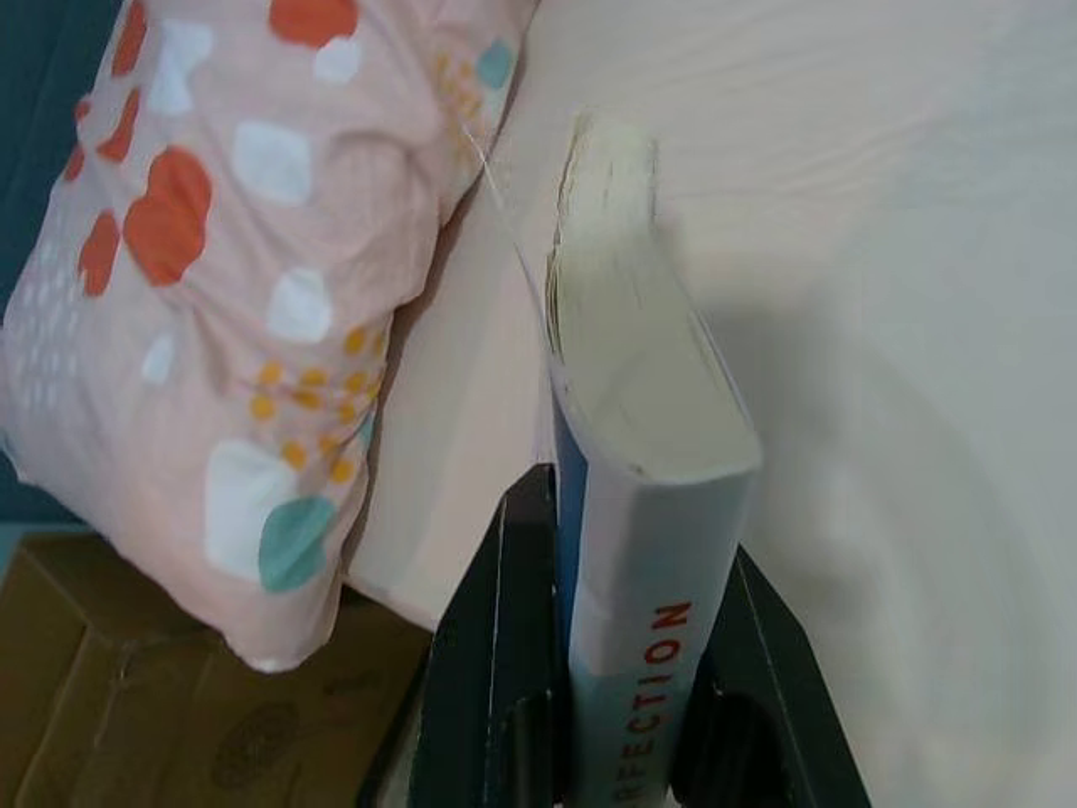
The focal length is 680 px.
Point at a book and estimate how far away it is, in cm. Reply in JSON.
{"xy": [660, 455], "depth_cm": 5.5}
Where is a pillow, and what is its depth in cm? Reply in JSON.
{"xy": [271, 164], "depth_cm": 33.8}
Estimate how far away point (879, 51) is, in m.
0.283
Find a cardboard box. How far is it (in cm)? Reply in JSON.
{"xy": [128, 707], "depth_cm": 52.1}
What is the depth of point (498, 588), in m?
0.073
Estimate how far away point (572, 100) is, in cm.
37.2
